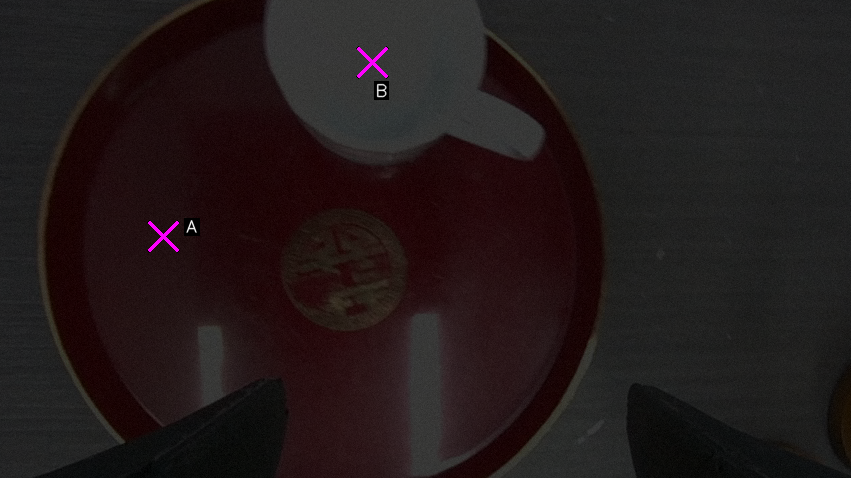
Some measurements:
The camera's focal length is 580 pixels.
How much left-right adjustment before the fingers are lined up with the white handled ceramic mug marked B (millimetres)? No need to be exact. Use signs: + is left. 37
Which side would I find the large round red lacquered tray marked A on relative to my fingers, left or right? left
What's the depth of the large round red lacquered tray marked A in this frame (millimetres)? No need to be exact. 319
